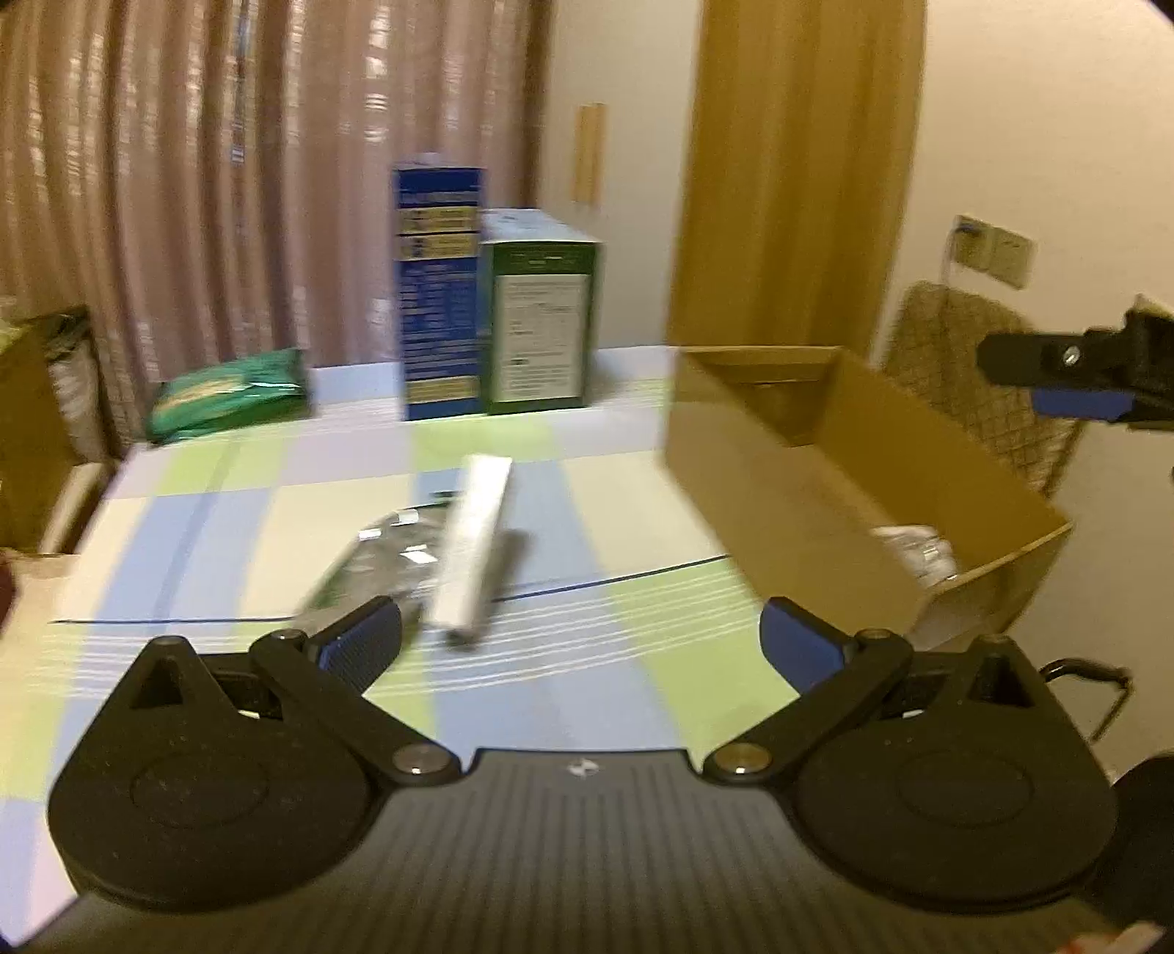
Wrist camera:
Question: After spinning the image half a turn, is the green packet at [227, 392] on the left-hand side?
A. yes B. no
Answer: B.

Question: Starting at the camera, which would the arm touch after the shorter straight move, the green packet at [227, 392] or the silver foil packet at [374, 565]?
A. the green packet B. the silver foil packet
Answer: B.

